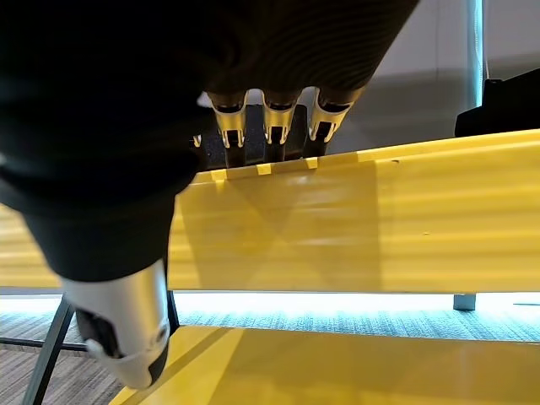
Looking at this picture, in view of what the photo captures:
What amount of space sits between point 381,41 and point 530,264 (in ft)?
0.293

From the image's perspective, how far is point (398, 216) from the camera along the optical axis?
102 millimetres

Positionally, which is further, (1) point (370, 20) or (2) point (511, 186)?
(2) point (511, 186)

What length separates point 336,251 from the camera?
0.111 m

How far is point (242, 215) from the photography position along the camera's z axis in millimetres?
127

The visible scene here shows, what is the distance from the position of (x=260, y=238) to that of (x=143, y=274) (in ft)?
0.205

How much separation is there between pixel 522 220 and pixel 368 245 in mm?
49

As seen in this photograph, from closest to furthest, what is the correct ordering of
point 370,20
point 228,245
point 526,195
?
point 370,20 → point 526,195 → point 228,245

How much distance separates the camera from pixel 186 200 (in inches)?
5.19

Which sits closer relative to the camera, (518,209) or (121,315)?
(121,315)

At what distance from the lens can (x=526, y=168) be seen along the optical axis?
0.087 meters

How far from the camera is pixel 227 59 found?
2.30 inches

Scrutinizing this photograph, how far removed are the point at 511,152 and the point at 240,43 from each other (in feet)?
0.321

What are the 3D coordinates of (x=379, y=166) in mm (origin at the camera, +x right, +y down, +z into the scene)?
(47, -19, 102)

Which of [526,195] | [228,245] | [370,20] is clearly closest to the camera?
[370,20]

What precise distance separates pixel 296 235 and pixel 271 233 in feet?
0.038

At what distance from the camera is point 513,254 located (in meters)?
0.093

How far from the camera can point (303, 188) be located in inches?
4.61

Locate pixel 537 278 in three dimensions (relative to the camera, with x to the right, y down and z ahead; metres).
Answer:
(0.093, 0.021, 0.087)

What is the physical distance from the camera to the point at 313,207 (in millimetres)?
115

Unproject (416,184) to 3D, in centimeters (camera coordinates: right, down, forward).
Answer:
(5.9, -1.2, 9.9)
